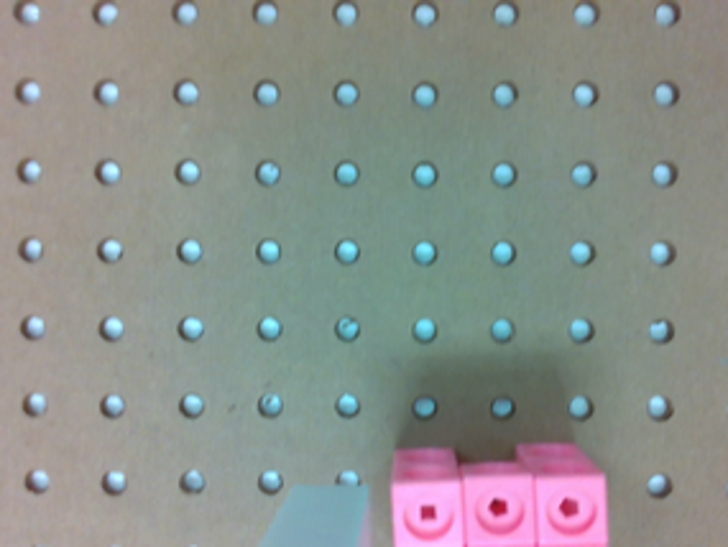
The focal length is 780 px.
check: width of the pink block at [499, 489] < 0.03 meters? yes
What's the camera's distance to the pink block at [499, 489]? 214 millimeters
